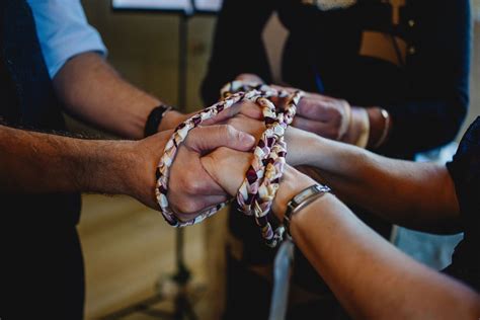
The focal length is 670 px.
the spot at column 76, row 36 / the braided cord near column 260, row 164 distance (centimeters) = 44.8
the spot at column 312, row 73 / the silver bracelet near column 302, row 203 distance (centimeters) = 44.9
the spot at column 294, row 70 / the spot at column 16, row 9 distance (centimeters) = 48.1
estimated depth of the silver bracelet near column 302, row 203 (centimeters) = 75.4
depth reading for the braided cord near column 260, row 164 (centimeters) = 81.2
